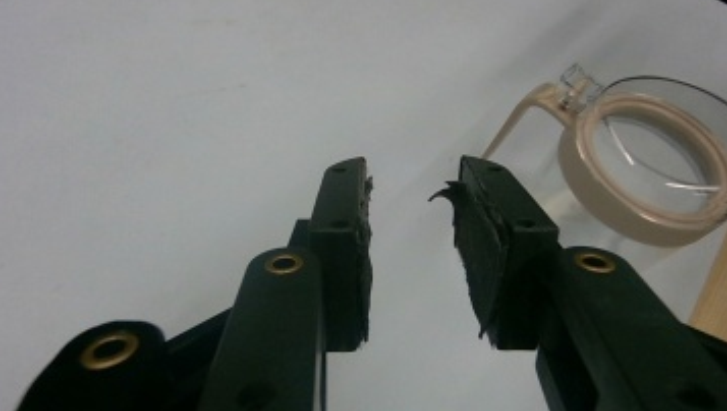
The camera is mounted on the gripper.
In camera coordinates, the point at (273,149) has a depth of 11.3 in.
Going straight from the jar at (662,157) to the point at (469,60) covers 7.4 in.
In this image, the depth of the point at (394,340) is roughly 9.3 in.
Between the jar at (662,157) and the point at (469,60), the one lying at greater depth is the point at (469,60).
